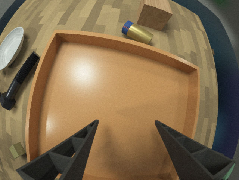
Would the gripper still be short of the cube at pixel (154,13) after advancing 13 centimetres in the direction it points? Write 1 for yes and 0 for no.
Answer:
0
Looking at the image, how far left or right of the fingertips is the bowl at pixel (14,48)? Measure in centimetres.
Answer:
Approximately 25.7 centimetres to the left.
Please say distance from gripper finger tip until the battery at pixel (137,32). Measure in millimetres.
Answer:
Looks like 132 millimetres.
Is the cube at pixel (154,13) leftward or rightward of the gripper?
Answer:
Looks like right.
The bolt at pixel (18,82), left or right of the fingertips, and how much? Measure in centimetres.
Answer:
Something like 18.0 centimetres to the left.
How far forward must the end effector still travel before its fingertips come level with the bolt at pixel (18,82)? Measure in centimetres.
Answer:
0.9 centimetres more.
